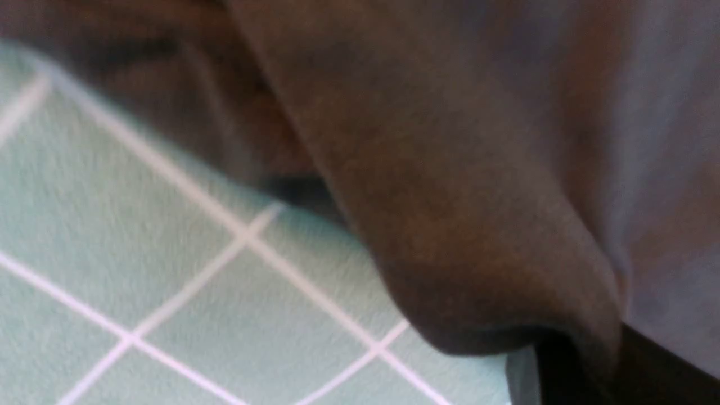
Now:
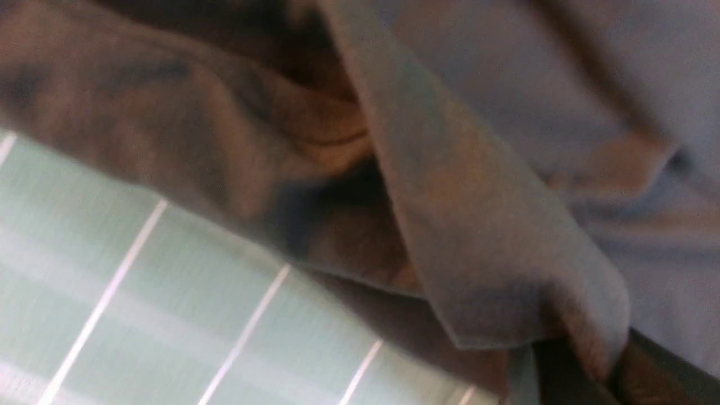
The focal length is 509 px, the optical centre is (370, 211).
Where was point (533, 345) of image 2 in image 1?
on the gripper
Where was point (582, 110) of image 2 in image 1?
out of view
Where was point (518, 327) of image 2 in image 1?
on the gripper
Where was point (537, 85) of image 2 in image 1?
out of view
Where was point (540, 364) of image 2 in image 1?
on the gripper
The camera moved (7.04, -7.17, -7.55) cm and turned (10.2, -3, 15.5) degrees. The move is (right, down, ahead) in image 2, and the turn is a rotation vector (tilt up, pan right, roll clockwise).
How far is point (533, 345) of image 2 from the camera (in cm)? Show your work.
Match in image 1: it moves with the camera, so can't triangulate
Depth ≈ 9.4 cm
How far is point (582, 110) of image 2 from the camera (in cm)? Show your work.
Match in image 1: out of view, so can't triangulate
Depth ≈ 19.4 cm
